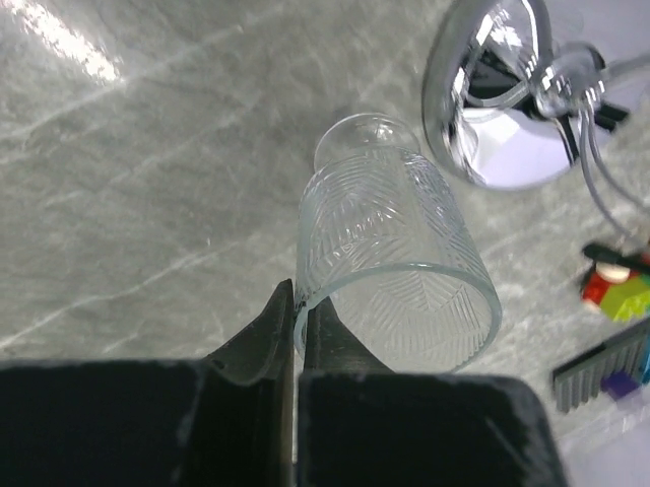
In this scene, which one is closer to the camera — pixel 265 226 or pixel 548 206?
pixel 265 226

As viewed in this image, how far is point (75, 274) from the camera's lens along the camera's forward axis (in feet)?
0.736

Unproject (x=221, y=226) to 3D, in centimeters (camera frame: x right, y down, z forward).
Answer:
(-6.0, -1.1, 23.4)

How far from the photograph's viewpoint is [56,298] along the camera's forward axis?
231 millimetres

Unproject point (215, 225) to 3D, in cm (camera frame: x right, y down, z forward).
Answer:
(-6.3, -1.2, 23.2)

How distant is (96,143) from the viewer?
18.4cm

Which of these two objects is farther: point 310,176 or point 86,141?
point 310,176

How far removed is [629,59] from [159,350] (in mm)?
364

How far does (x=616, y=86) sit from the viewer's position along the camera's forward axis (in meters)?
0.228

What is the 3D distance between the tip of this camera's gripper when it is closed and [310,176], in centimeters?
9.9

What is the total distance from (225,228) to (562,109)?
204 millimetres

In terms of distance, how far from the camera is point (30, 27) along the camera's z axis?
0.496ft

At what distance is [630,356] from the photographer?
0.538 m

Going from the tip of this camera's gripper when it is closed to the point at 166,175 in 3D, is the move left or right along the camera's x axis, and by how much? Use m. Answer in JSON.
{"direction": "left", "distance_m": 0.075}

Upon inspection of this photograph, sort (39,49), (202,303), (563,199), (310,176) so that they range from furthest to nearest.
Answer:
(563,199) > (202,303) > (310,176) > (39,49)

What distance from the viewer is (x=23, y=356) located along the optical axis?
0.251 m

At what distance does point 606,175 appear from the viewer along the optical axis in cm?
29.1

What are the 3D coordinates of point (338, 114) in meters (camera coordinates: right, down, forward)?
(0.008, -0.070, 0.211)

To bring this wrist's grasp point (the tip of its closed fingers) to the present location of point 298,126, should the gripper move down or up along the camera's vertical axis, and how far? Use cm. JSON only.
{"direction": "up", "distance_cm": 8.1}

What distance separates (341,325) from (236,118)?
13.5cm

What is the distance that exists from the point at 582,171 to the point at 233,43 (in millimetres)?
269

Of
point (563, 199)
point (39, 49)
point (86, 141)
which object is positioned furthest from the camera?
point (563, 199)

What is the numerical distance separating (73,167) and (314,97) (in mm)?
121

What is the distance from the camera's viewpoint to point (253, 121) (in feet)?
0.656

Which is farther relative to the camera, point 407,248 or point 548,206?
point 548,206

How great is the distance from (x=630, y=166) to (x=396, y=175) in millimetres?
278

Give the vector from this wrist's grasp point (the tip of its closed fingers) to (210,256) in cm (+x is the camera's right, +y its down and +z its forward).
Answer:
(-6.4, -1.1, 9.5)
